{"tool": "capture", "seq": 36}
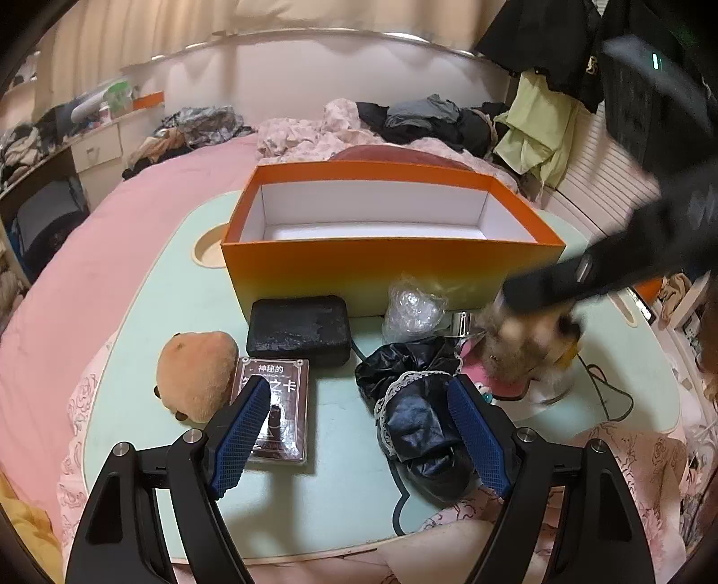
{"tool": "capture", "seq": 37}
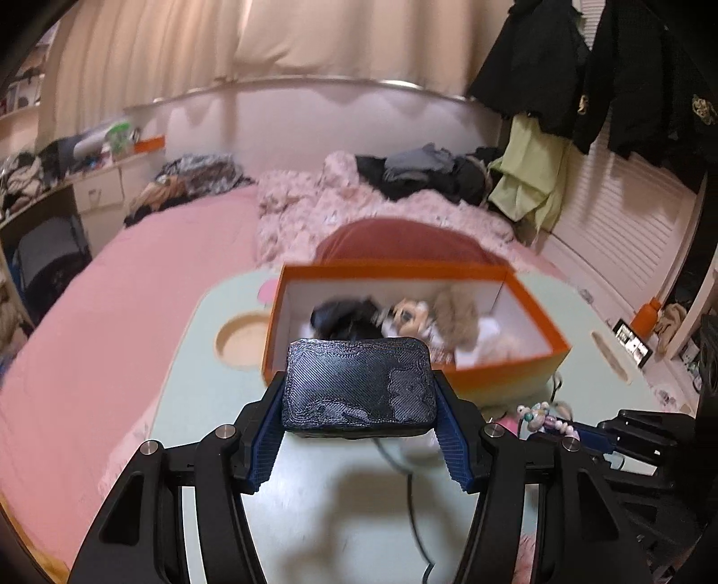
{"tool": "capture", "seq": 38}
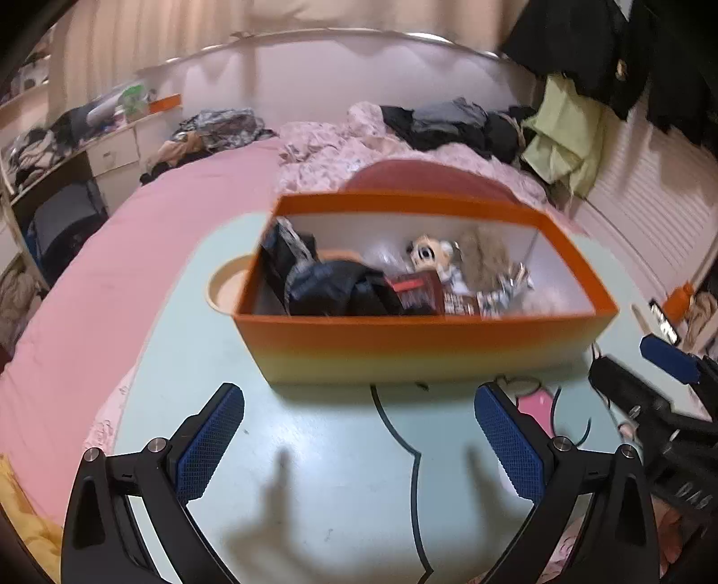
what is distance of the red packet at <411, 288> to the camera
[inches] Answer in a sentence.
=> Its depth is about 6.4 in.
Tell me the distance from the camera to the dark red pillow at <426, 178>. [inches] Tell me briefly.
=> About 13.3 in from the camera.
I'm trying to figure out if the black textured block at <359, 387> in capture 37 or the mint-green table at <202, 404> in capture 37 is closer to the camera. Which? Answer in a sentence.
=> The black textured block is nearer.
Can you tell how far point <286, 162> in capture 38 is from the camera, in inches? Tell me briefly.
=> Roughly 33.9 in from the viewpoint.
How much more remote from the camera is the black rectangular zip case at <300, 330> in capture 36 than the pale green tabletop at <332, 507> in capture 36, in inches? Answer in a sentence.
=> It's 1.6 in farther away.
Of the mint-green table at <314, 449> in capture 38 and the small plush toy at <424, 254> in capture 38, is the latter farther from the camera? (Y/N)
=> Y
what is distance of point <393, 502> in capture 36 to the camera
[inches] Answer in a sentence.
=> I'd say 4.5 in.
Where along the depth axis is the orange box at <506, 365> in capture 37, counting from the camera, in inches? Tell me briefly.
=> Looks like 6.7 in.
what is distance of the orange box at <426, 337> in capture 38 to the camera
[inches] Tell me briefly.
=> Approximately 4.9 in.
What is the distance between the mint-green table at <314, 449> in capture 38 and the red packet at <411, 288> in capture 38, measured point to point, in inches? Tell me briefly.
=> Around 4.3 in.
